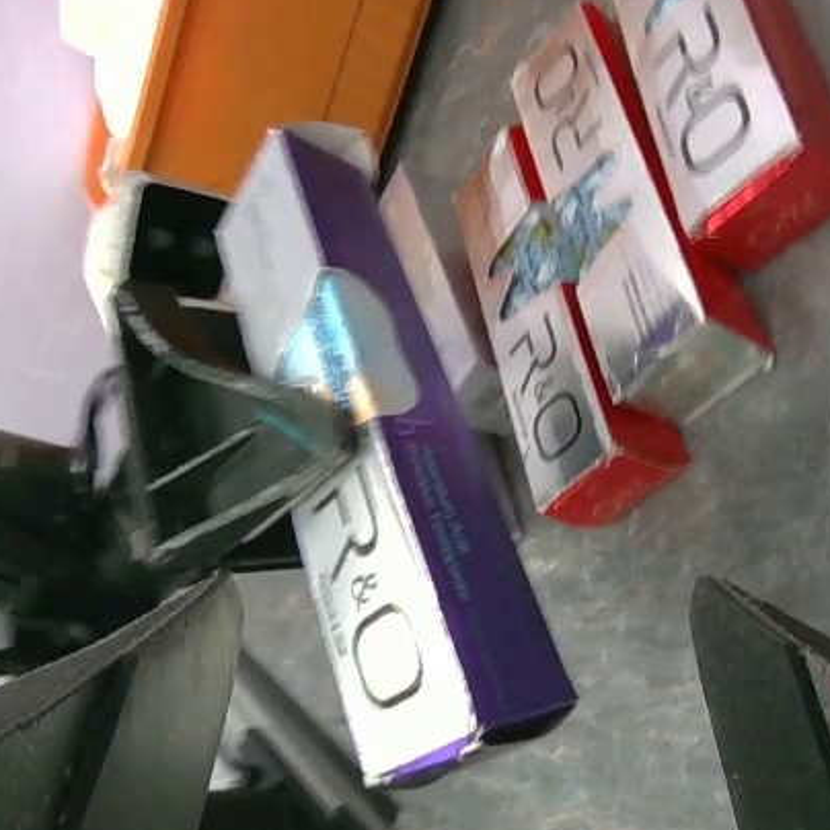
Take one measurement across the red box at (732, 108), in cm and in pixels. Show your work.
True size ≈ 5.9 cm
Edge pixels: (656, 139), (822, 73)
Apparent size = √((822 − 656)² + (139 − 73)²) = 179 px
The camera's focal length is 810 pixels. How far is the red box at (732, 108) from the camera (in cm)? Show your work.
Depth = focal length × true size / apparent size = 810 × 5.9 / 179 = 26.7 cm
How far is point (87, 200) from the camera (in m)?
0.66
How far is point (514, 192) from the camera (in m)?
0.36
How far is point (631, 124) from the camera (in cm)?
30.0
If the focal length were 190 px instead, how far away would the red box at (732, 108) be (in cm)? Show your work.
Depth = focal length × true size / apparent size = 190 × 5.9 / 179 = 6.3 cm
